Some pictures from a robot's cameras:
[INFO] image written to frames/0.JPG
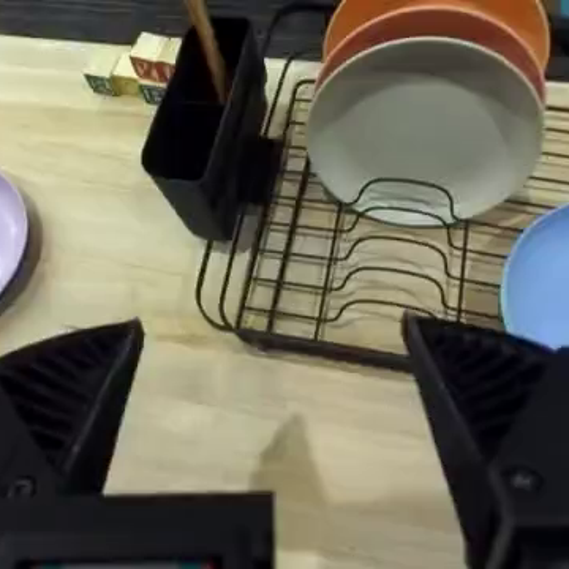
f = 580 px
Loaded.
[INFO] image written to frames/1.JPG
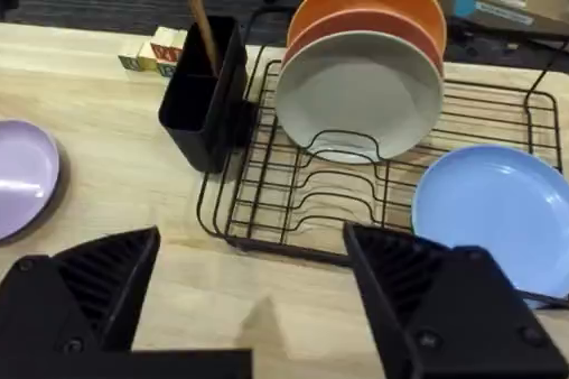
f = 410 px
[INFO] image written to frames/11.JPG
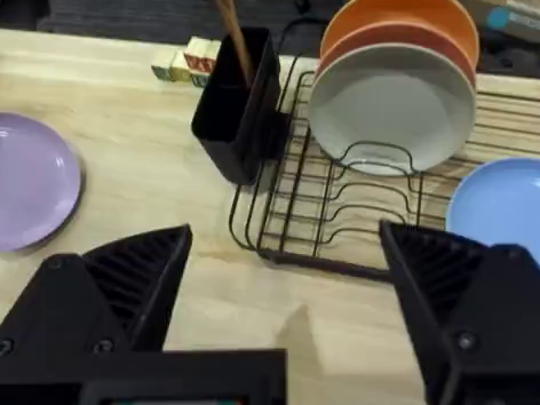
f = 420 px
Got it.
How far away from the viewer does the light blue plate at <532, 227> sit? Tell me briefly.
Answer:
I'd say 45.5 cm.
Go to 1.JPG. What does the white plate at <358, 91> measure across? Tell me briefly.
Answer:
17.2 cm or so.
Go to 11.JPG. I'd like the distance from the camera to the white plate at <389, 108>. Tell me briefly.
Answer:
Looks like 46.5 cm.
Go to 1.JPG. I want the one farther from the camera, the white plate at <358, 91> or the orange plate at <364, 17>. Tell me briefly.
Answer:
It's the white plate.
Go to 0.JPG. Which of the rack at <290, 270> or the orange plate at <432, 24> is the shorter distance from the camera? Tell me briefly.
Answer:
The orange plate.
